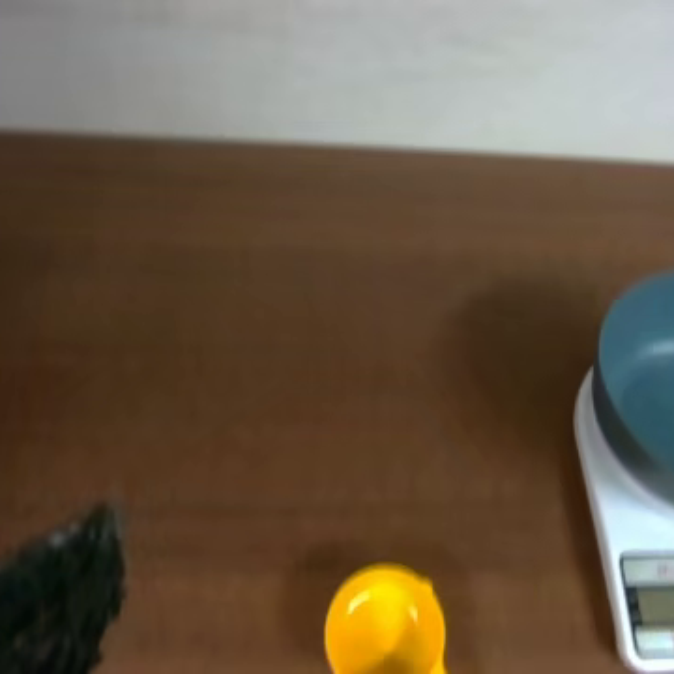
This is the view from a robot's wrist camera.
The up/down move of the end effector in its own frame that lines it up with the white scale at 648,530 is 20.6 cm down.
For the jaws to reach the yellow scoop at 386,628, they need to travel 1.4 cm left, 20.2 cm down and 14.6 cm forward.
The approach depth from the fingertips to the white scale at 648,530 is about 22.0 cm.
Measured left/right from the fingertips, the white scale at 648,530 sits 14.8 cm right.
